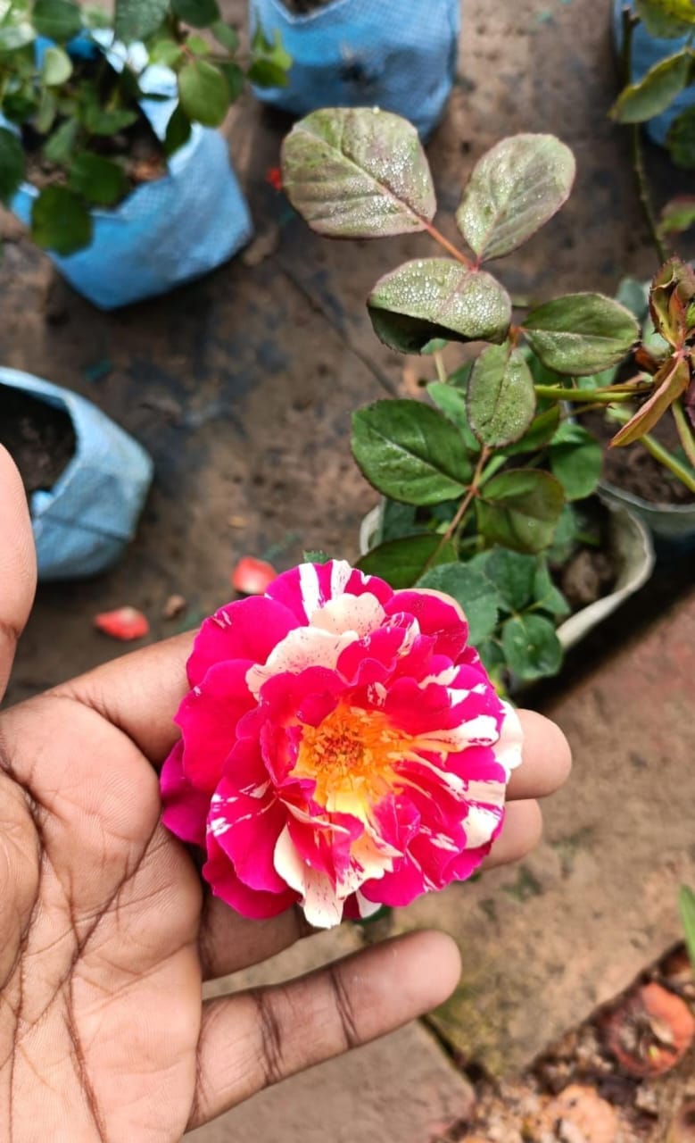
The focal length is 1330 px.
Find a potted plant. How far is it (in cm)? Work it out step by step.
Location: (484, 411)
Opposite edges: (397, 118), (552, 671)
Span in pixels = √((552 − 397)² + (671 − 118)²) = 574 px
Physical span ≈ 21.8 cm
Distance from the camera = focal length × physical span / span in pixels = 1330 × 21.8 / 574 = 50.5 cm
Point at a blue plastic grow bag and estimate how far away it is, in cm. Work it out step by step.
Location: (158, 212)
Opposite edges: (114, 307), (174, 74)
Span in pixels = √((174 − 114)² + (307 − 74)²) = 241 px
Physical span ≈ 15.3 cm
Distance from the camera = focal length × physical span / span in pixels = 1330 × 15.3 / 241 = 84.4 cm
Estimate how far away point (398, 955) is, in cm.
62.6
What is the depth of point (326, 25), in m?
0.79
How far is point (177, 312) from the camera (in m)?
0.93
